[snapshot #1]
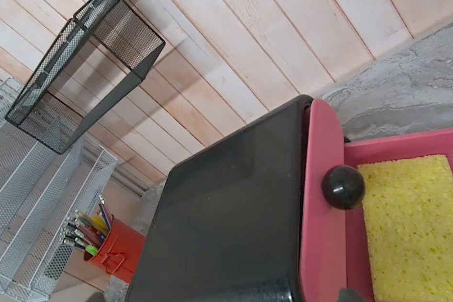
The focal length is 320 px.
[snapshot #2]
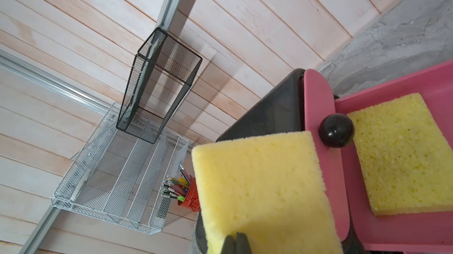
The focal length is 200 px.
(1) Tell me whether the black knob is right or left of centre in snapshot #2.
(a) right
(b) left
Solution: a
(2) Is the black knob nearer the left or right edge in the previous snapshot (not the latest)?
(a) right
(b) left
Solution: a
